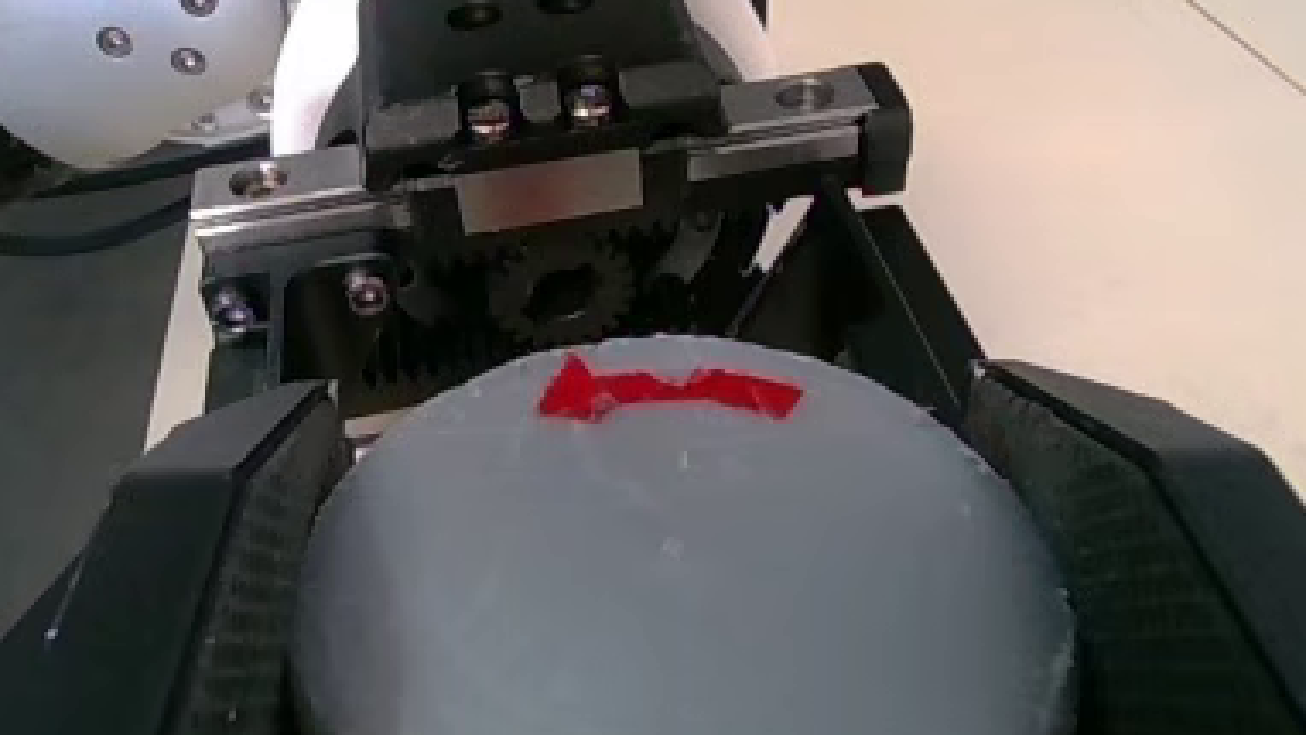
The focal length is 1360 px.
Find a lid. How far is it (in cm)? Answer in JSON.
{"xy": [685, 627], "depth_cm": 7.6}
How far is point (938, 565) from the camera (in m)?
0.079
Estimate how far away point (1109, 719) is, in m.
0.077
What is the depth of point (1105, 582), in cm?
7.8
